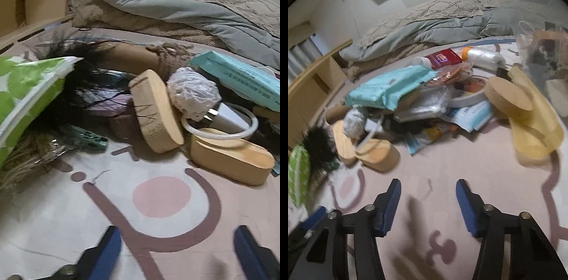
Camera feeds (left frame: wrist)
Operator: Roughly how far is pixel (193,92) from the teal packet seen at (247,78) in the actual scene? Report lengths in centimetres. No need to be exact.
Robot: Straight line: 6 centimetres.
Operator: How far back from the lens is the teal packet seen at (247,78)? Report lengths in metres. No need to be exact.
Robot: It's 0.18 metres away.
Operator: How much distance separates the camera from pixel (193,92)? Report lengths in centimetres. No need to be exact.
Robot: Approximately 19 centimetres.
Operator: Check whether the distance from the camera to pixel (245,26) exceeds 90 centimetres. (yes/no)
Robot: No.
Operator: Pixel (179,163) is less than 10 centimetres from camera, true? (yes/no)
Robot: No.
